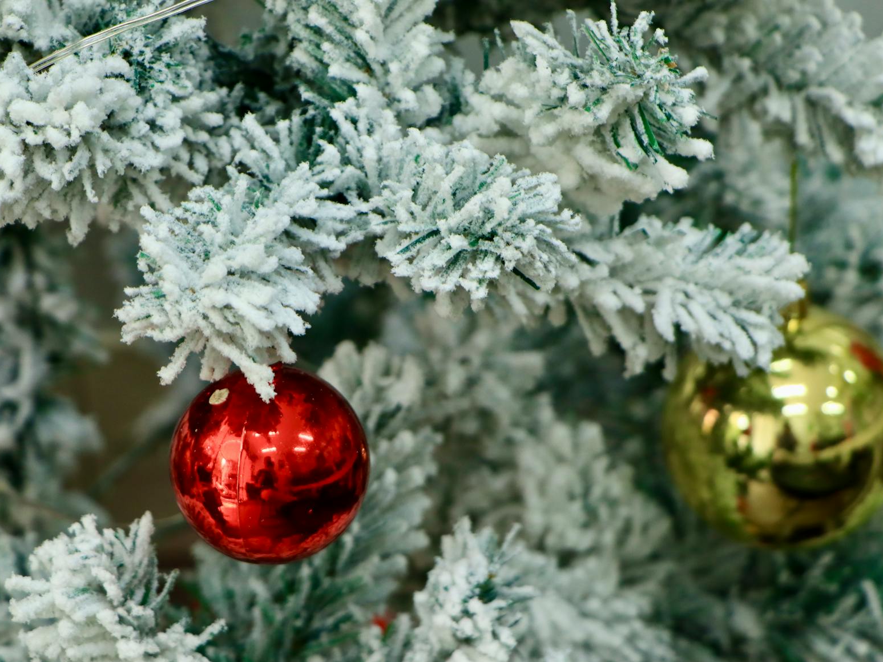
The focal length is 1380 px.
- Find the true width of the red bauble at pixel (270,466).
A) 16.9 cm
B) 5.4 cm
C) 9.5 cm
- B
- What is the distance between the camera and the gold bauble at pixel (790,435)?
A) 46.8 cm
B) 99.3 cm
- A
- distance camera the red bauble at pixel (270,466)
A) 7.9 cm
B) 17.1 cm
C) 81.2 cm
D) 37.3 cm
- D
